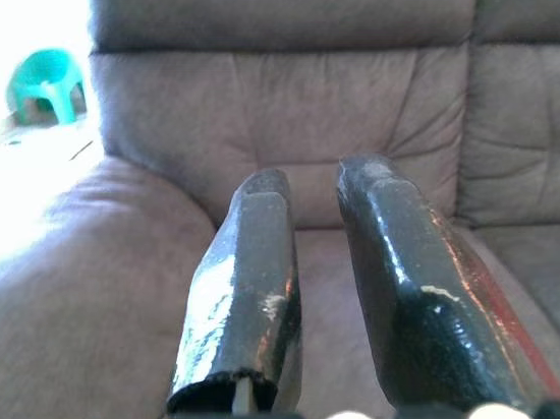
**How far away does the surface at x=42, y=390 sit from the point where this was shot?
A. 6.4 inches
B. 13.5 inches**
B

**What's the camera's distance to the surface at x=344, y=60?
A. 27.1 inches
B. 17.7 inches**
A

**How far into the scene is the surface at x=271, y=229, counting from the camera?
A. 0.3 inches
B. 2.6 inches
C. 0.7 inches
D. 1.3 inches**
B

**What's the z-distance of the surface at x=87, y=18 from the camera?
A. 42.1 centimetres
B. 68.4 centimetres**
B

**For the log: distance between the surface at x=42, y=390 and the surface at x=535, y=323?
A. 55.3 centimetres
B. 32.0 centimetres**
A

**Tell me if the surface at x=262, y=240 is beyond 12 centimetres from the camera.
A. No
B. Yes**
A

